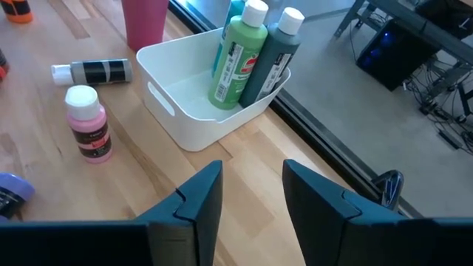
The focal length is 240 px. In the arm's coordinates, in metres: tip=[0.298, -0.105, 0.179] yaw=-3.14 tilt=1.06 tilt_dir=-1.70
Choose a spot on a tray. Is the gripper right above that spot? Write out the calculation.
Tray: at (185, 117)
Where the gripper would land: (203, 259)
Gap right in the image ~ -0.042 m
Gap up in the image ~ 0.126 m
Image right, in the arm's axes = (cos(yaw), sin(yaw)) = (cos(-3.14), sin(-3.14)) = (-1.000, -0.002)
Image up, in the arm's axes = (-sin(yaw), cos(yaw)) = (0.002, -1.000)
Move = gap right * image right + gap up * image up = -0.042 * (-1.000, -0.002) + 0.126 * (0.002, -1.000) = (0.042, -0.126) m
Goal = tip + move = (0.298, -0.105) + (0.042, -0.126) = (0.340, -0.231) m
Length of the move = sqrt(0.042**2 + (-0.126)**2) = 0.133 m
Lined up (within 0.02 m)? 0.133 >= 0.02, so no
